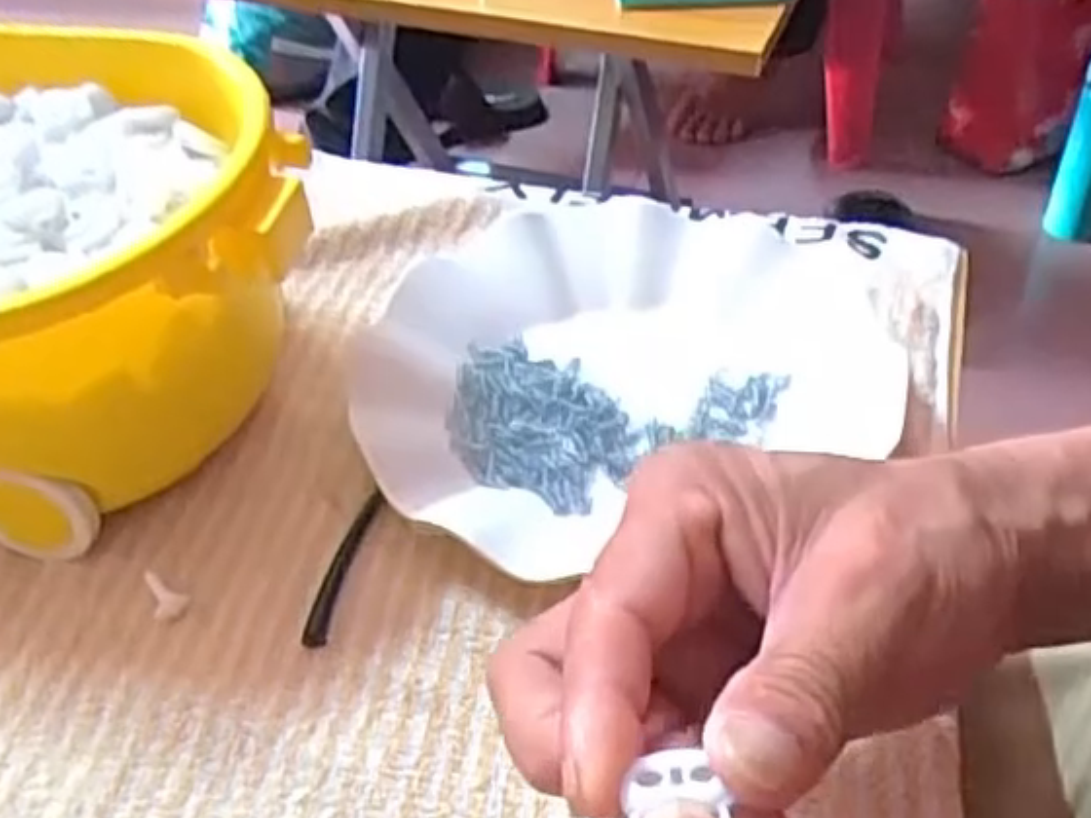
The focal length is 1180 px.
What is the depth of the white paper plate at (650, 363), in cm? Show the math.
Edge pixels: (346, 392), (907, 392)
True span ≈ 20.2 cm
Span in the image = 907 - 346 = 561 px
Distance from the camera = focal length · true span / span in the image = 1180 · 20.2 / 561 = 42.5 cm
